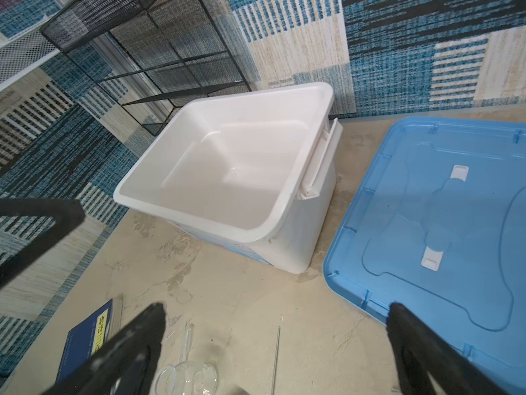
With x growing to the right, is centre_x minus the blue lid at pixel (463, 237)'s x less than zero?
yes
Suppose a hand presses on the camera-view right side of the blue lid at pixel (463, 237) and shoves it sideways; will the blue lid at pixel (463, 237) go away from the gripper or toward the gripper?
toward the gripper
